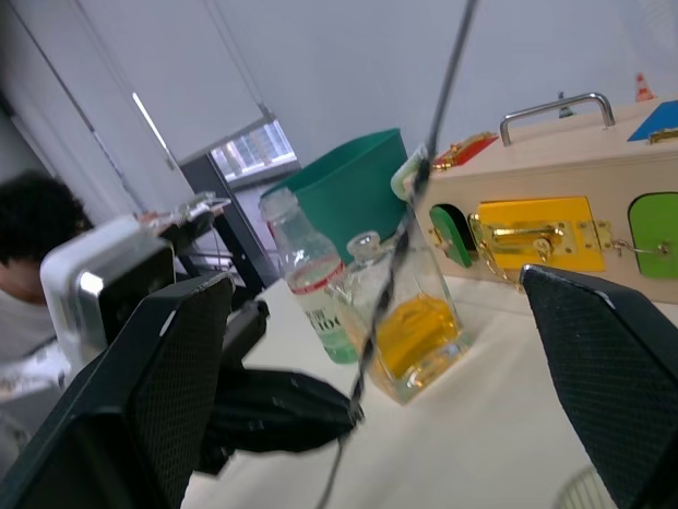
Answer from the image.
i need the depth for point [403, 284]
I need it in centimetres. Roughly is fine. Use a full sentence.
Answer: The estimated depth of point [403, 284] from the camera is 36cm.
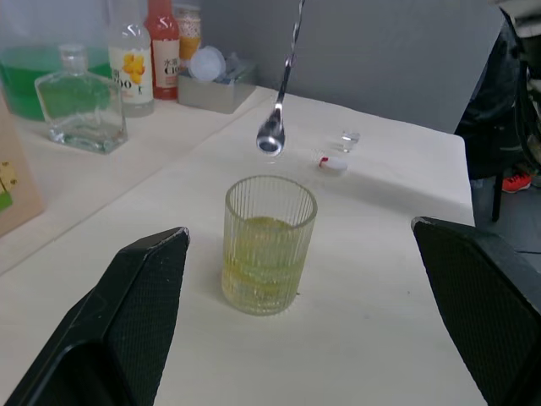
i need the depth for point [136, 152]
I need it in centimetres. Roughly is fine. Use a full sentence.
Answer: The estimated depth of point [136, 152] from the camera is 47cm.
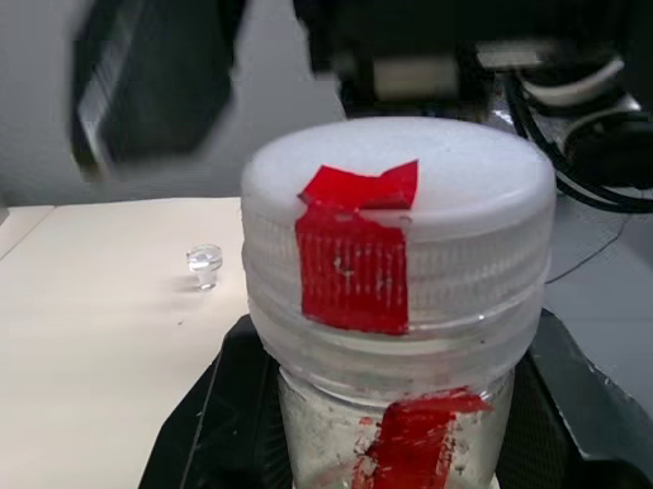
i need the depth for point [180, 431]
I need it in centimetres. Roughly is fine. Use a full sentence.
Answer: The estimated depth of point [180, 431] from the camera is 6cm.
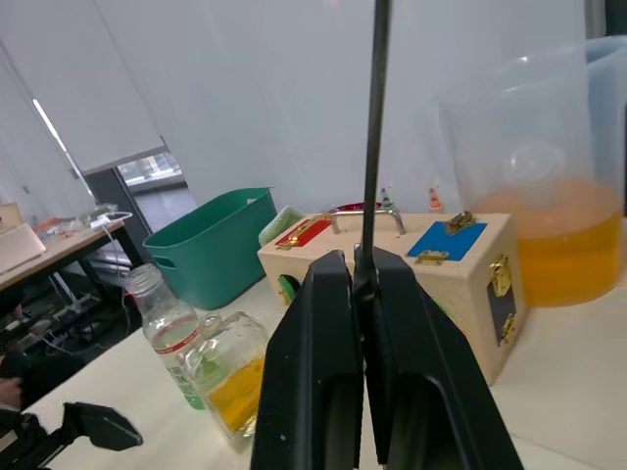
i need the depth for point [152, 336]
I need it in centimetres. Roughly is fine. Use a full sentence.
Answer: The estimated depth of point [152, 336] from the camera is 45cm.
